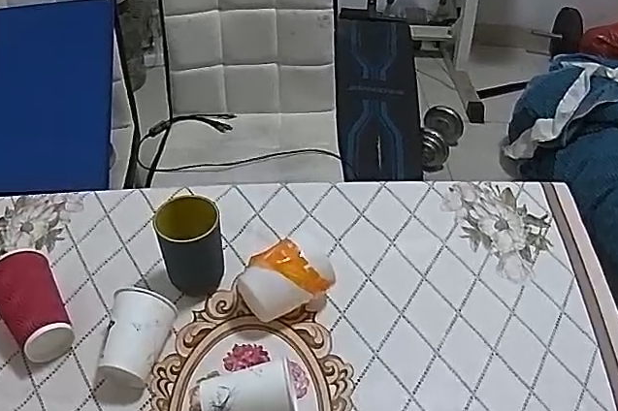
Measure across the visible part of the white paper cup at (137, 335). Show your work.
True span ≈ 10.0 cm
Edge pixels: (127, 381), (149, 289)
Span in the image = sqrt((149 - 127)^2 + (381 - 289)^2) = 95 px
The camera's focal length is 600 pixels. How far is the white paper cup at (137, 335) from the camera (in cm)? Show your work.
Distance = focal length * true span / span in the image = 600 * 10.0 / 95 = 63.2 cm
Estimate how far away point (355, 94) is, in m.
1.964
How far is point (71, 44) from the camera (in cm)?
120.2
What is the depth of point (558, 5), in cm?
236.4
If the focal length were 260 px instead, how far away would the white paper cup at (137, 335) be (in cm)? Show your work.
Distance = focal length * true span / span in the image = 260 * 10.0 / 95 = 27.4 cm
